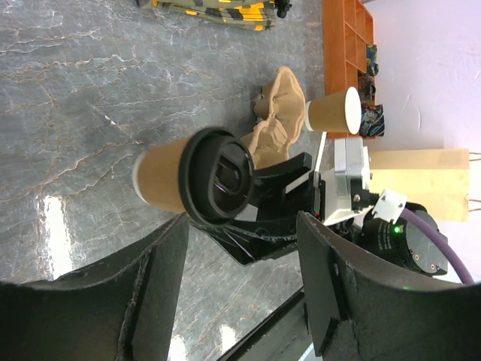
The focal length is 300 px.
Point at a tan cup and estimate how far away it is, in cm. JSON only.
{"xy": [334, 113], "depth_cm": 54.8}
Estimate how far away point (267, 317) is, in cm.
50.4
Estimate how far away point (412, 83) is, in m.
0.80
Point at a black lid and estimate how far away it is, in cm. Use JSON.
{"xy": [216, 167], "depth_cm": 22.2}
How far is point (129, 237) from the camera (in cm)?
29.5
